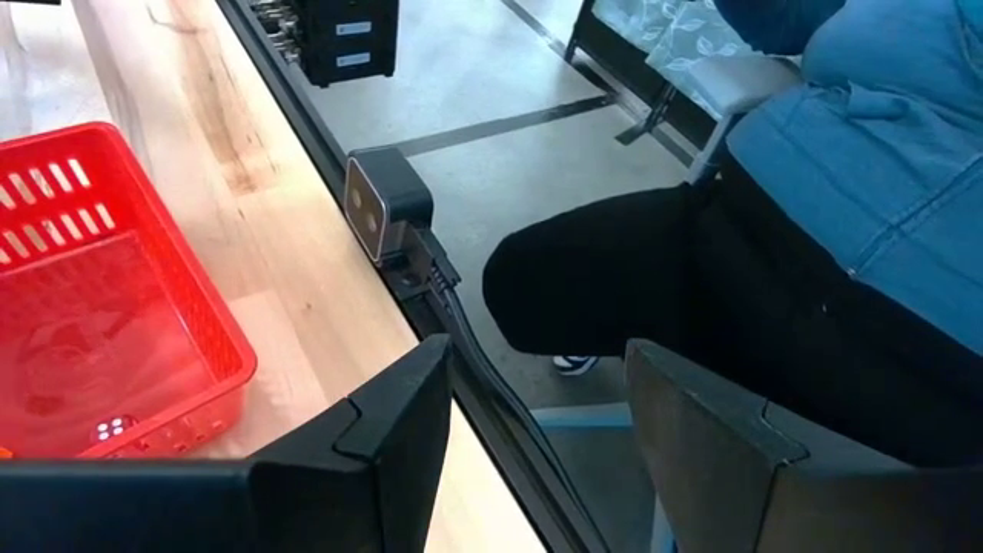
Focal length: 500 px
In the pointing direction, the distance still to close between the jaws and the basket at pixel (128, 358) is 3.8 inches.
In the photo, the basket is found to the left of the gripper.
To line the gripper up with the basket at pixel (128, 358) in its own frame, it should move 6.8 inches left and 2.0 inches down.
